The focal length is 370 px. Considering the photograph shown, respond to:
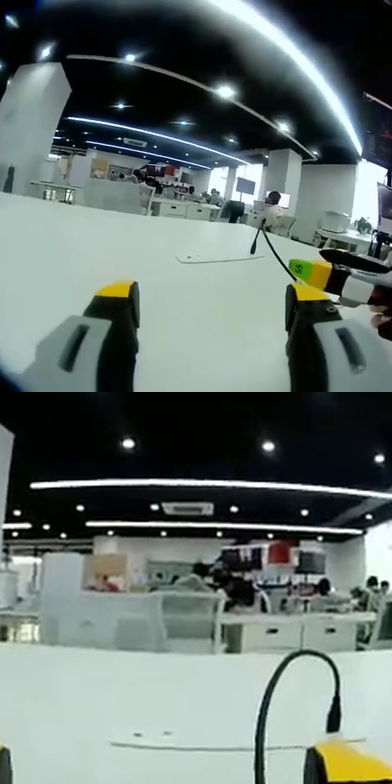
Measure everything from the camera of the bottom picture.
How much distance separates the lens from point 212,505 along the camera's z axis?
17.092 feet

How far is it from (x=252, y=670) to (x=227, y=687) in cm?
17.3

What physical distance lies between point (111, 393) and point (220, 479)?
2.201m

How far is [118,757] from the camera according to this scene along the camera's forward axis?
1.133ft

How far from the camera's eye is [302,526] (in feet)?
17.861

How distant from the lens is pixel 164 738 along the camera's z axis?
15.79 inches

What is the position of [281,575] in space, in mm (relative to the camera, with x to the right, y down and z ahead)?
(1352, -194, 5674)

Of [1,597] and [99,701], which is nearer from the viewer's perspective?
[99,701]

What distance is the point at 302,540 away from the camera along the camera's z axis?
18.559ft

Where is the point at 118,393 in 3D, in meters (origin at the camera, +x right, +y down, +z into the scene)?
(-0.727, -1.937, 3.219)

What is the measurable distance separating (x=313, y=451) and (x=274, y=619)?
294.8 centimetres

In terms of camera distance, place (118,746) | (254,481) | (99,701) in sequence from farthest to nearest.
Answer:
(254,481), (99,701), (118,746)

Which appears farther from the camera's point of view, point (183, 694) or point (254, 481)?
point (254, 481)

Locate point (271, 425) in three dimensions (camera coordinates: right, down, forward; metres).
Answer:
(0.902, -1.833, 3.859)

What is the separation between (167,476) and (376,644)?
12.399 ft

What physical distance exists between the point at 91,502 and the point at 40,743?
503.5cm

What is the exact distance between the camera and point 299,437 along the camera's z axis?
4101 millimetres

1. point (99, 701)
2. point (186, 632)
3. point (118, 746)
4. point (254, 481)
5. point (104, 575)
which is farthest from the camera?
point (254, 481)

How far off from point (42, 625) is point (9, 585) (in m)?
1.563

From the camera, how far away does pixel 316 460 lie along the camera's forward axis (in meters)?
4.640

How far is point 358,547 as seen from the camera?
5.763 meters

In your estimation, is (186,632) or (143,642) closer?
(143,642)

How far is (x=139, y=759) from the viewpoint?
13.63 inches
